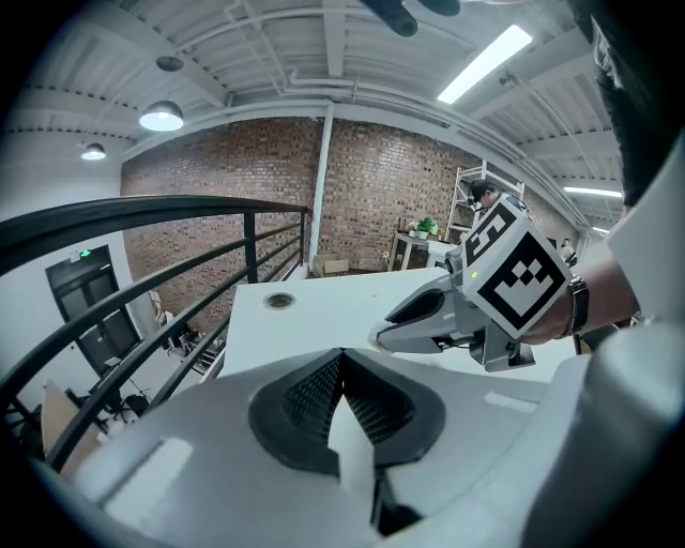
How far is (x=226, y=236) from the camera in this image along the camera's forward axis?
242.0 cm

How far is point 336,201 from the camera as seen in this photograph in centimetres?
230.7

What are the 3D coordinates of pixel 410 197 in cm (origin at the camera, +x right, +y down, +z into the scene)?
(103.4, -115.6, 229.3)

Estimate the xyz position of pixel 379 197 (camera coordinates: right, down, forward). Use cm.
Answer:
(53.6, -112.3, 229.7)

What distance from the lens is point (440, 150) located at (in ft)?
6.601

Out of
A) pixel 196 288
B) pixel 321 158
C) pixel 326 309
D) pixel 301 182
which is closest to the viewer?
pixel 326 309

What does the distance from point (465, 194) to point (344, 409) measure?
326.2cm

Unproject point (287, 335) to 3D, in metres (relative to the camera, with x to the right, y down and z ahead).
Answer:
(-0.086, 0.097, 0.229)

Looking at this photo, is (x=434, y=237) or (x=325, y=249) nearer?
(x=434, y=237)

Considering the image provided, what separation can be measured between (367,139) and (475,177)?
173.6 cm

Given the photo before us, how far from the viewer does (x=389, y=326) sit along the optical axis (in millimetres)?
185

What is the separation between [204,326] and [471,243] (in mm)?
4782

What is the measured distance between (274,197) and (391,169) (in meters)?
1.817

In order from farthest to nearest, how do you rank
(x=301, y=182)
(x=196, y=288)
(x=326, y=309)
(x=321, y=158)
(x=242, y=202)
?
(x=196, y=288), (x=301, y=182), (x=321, y=158), (x=242, y=202), (x=326, y=309)

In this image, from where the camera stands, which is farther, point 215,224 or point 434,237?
point 215,224

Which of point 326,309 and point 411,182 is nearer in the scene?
point 326,309

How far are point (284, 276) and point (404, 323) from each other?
1.698m

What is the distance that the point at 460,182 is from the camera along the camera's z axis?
215.7 centimetres

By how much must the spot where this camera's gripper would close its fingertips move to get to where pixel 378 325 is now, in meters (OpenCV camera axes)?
(0.036, 0.017, 0.090)

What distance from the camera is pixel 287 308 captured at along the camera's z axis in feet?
0.958

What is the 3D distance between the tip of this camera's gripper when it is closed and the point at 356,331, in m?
0.155

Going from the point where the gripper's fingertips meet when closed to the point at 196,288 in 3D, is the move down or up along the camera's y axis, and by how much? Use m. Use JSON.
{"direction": "down", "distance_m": 0.309}

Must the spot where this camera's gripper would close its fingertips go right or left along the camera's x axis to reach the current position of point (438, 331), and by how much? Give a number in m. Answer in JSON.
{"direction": "right", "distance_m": 0.078}

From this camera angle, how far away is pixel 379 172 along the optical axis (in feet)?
7.110

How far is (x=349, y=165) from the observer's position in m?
2.124

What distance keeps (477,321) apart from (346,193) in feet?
8.127

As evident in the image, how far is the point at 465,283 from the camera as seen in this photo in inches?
3.93
